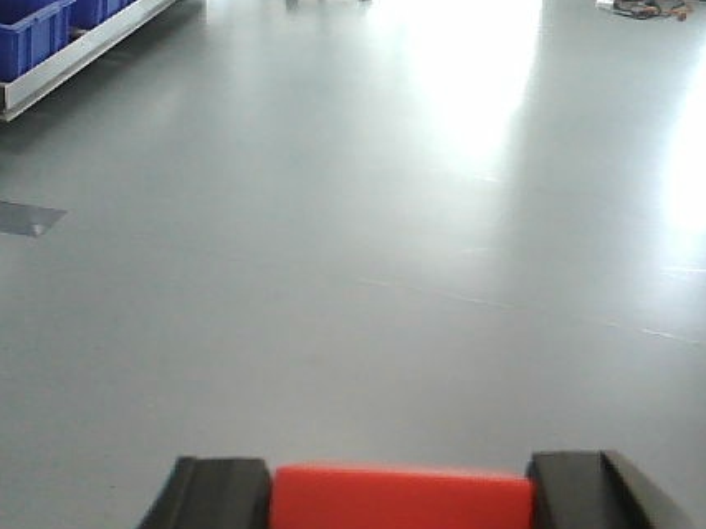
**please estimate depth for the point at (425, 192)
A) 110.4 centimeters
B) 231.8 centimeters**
B

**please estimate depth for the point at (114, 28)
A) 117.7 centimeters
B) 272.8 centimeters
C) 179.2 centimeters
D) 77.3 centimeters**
B

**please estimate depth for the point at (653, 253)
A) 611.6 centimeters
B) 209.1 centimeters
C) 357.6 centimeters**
B

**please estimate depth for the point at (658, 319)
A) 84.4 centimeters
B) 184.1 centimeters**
B

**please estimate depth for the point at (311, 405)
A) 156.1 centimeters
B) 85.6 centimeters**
A

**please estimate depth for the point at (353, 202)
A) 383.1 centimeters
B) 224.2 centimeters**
B

